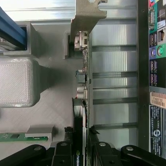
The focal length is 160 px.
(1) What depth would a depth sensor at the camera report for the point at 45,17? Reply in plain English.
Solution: The distance between the camera and the point at 45,17 comes out to 225mm.
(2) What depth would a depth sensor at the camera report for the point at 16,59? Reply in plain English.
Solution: The distance between the camera and the point at 16,59 comes out to 85mm.
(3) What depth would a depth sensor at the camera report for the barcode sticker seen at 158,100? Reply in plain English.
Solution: The distance between the camera and the barcode sticker seen at 158,100 comes out to 206mm.
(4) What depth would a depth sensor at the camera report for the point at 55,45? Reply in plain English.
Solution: The distance between the camera and the point at 55,45 comes out to 224mm.
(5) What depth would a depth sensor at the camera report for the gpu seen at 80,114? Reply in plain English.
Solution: The distance between the camera and the gpu seen at 80,114 comes out to 138mm.
